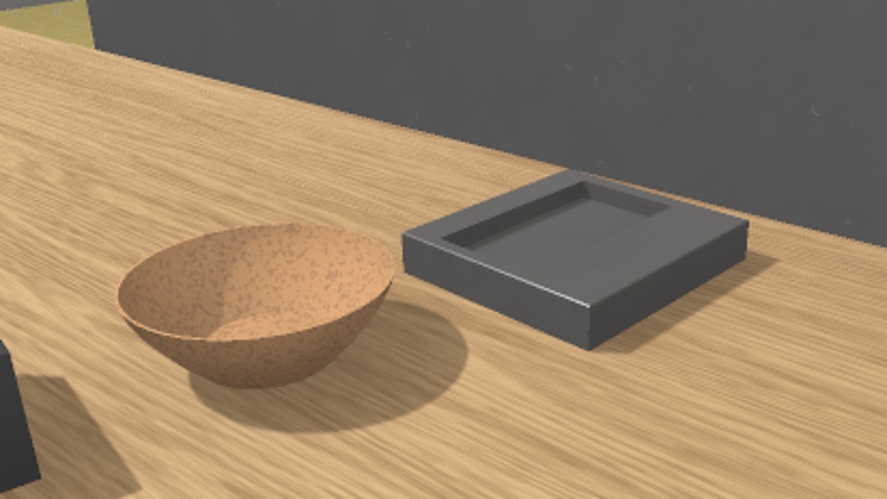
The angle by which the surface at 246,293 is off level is 49 degrees.
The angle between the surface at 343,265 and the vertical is 34 degrees.
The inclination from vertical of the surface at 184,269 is 31 degrees.
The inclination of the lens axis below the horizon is 24 degrees.
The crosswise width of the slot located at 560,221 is 1.8 inches.
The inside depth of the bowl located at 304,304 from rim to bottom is 1.0 inches.
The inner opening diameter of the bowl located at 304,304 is 3.3 inches.
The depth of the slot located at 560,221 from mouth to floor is 0.3 inches.
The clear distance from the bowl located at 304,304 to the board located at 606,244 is 1.2 inches.
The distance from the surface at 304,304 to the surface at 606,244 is 4.3 inches.
